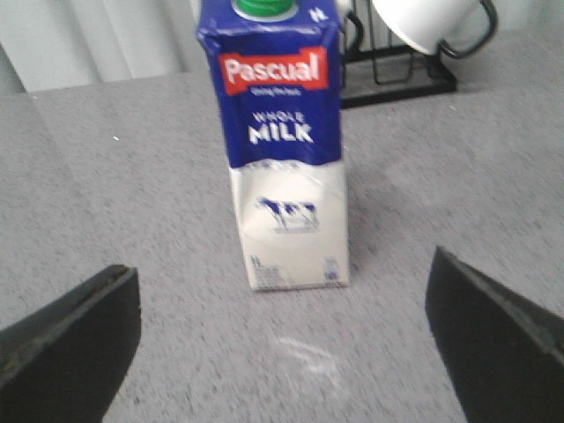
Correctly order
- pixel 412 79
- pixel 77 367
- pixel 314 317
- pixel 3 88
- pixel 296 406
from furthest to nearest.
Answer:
pixel 3 88 → pixel 412 79 → pixel 314 317 → pixel 296 406 → pixel 77 367

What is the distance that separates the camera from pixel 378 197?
0.39 m

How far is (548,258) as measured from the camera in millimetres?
316

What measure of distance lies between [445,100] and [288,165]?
1.078 feet

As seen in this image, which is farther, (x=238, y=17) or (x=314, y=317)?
(x=314, y=317)

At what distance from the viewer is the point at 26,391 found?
0.06 m

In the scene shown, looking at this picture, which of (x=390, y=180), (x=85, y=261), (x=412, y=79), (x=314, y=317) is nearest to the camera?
(x=314, y=317)

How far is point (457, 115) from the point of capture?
1.574 ft

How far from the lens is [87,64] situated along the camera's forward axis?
0.68 meters

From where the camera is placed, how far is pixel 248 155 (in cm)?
25.2

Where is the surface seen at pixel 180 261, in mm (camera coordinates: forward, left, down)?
(363, 86, 58)

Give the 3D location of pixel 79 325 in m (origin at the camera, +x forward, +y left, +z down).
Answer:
(0.075, 0.035, 0.023)

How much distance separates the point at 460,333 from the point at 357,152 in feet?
1.22

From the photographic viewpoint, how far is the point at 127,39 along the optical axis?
2.115 feet

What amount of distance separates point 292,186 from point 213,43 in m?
0.09

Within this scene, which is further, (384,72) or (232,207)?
(384,72)

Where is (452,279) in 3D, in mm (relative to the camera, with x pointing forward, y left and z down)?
(93, -36, 19)

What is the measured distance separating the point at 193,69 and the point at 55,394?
2.171 ft

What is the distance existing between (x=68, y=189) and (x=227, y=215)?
7.58 inches

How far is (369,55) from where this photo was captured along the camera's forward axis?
610 millimetres

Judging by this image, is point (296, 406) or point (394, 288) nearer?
point (296, 406)

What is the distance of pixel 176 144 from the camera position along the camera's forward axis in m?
0.51

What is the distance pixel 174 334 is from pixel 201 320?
0.068 feet
